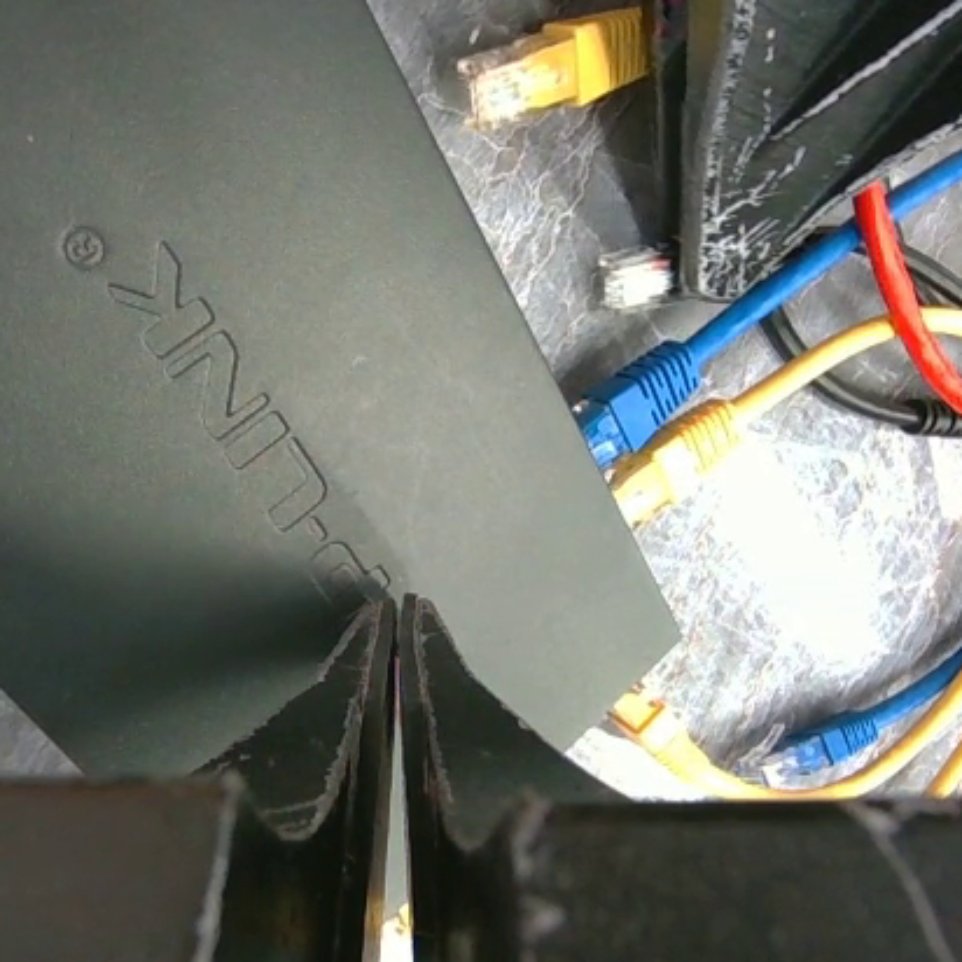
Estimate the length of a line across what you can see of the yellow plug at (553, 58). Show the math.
Actual size ≈ 1.4 cm
Edges: (546, 25), (563, 103)
Size in pixels = √((563 − 546)² + (103 − 25)²) = 80 px
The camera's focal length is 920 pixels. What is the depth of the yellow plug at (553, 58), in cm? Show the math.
Distance = focal length × actual size / size in pixels = 920 × 1.4 / 80 = 16.1 cm
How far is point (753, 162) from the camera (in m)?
0.152
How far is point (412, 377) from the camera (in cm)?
14.6
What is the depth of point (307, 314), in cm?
13.6
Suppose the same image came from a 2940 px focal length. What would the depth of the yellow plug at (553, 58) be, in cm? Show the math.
Distance = focal length × actual size / size in pixels = 2940 × 1.4 / 80 = 51.5 cm
